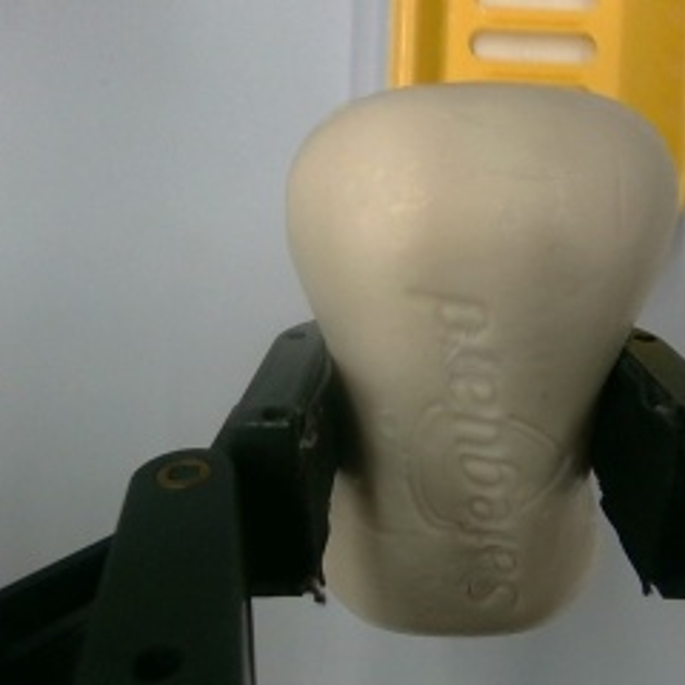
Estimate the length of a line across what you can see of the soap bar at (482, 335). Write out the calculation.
Actual span ≈ 7.3 cm
Opposite edges: (482, 84), (482, 632)
Span in the image = 632 − 84 = 548 px
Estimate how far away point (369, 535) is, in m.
0.087
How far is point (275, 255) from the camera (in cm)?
22.0
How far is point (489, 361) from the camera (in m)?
0.075
